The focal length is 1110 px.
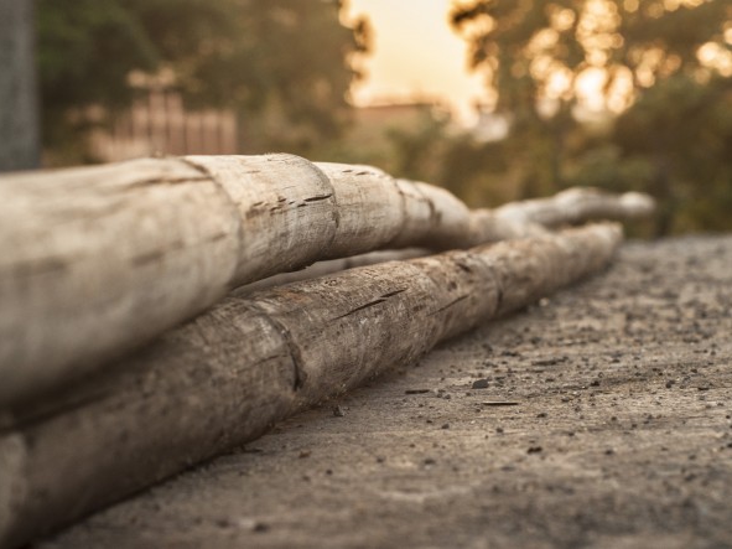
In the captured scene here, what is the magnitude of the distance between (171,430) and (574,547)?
0.94 meters

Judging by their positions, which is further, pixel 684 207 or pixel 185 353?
pixel 684 207

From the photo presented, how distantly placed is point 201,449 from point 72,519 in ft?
1.44

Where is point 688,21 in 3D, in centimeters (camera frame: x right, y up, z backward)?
(650, 510, -2245)

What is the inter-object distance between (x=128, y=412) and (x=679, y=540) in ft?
3.73

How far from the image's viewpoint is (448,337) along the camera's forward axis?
4653 mm

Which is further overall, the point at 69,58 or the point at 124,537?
the point at 69,58

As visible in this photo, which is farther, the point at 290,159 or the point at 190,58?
the point at 190,58

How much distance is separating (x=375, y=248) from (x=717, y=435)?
1847 mm

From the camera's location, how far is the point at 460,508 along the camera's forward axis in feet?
7.62

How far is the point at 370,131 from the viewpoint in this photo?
3473 cm

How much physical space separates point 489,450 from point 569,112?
68.4 feet

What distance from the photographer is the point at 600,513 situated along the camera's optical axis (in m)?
2.24

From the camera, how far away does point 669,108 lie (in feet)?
71.7

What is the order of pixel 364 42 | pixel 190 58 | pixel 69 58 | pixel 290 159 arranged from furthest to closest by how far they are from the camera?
pixel 364 42 > pixel 190 58 > pixel 69 58 > pixel 290 159

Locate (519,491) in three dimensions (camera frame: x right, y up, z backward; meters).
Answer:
(0.34, -0.47, -2.42)

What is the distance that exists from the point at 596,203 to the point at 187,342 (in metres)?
11.1

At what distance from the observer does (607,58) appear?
2245cm

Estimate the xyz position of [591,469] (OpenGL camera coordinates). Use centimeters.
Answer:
(52, -45, -257)

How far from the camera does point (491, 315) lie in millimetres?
5236

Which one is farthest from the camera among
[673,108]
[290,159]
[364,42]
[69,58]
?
[364,42]

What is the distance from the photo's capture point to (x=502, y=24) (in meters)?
24.0

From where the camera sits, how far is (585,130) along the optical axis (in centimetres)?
2464
